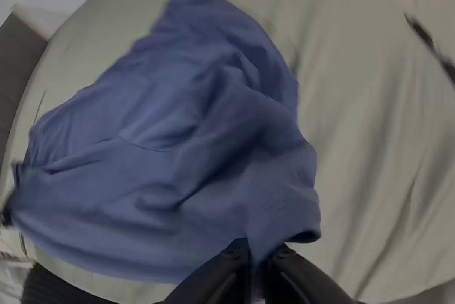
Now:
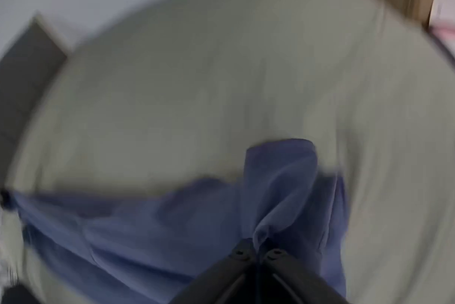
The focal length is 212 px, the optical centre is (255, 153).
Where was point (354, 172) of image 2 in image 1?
[298, 39]
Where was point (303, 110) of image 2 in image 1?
[250, 6]
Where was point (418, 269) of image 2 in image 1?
[385, 120]
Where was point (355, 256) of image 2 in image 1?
[308, 105]
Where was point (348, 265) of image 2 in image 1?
[300, 114]
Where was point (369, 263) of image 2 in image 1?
[324, 111]
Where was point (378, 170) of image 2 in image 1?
[322, 36]
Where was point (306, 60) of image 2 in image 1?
out of view
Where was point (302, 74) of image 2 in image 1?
out of view
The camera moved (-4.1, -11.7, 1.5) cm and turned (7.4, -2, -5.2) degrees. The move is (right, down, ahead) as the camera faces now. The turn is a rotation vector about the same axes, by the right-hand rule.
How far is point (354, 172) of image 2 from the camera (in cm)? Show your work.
Same point in image 1: (298, 39)
Lens distortion: too large to triangulate
Depth ≈ 21.7 cm
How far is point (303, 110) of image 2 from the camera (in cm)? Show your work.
Same point in image 1: (250, 6)
Lens distortion: too large to triangulate
Depth ≈ 26.6 cm
